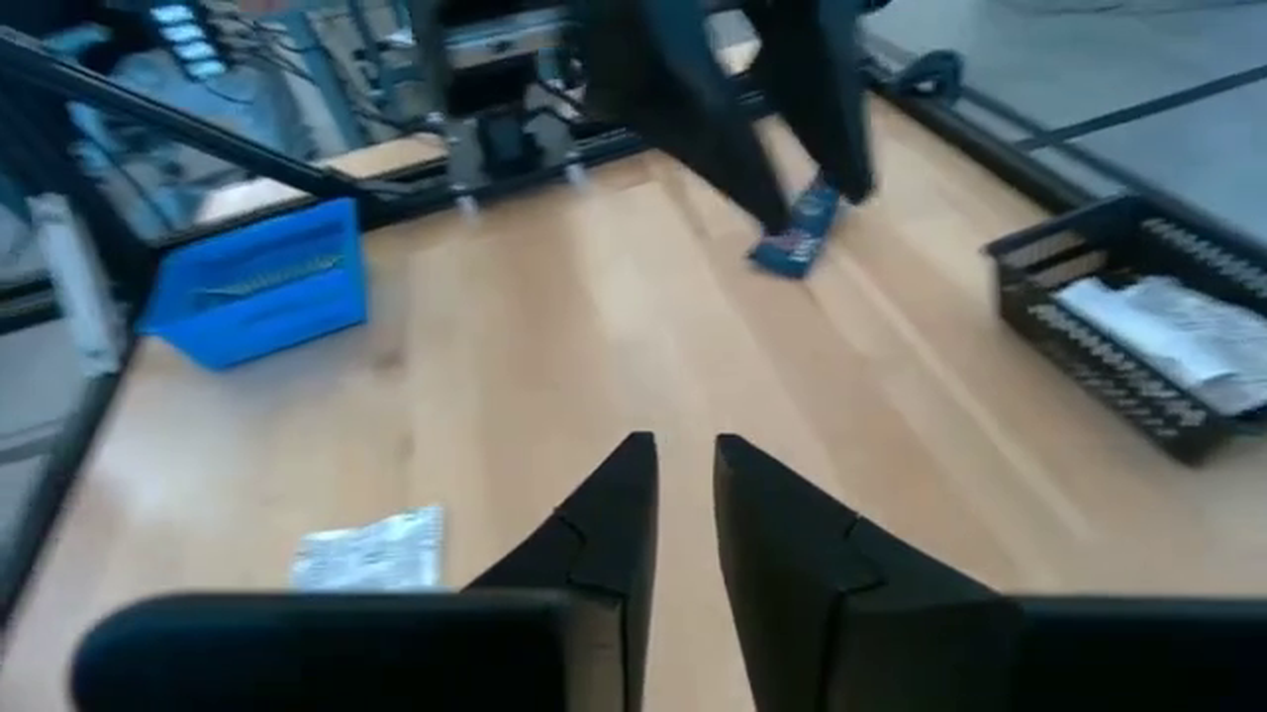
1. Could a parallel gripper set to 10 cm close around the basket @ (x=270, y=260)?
no
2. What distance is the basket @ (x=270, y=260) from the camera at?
55.0 cm
